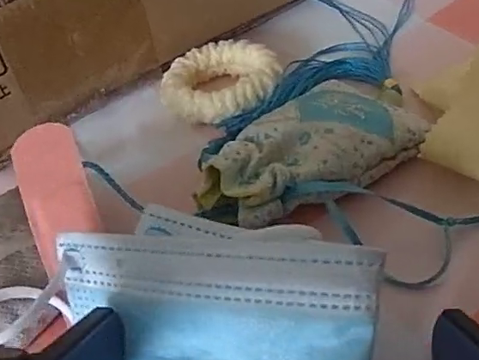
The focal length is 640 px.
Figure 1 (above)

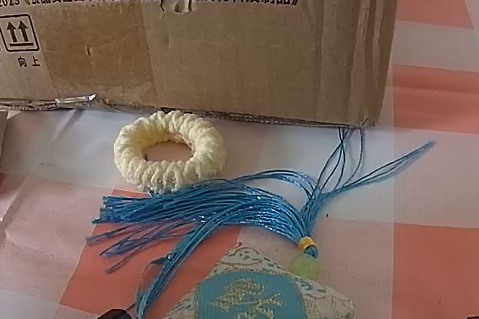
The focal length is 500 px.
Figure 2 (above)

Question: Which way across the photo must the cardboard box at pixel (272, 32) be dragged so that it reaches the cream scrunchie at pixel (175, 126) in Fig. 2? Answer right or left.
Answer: left

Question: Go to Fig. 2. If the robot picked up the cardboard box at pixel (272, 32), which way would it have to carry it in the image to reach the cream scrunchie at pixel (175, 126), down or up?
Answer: down

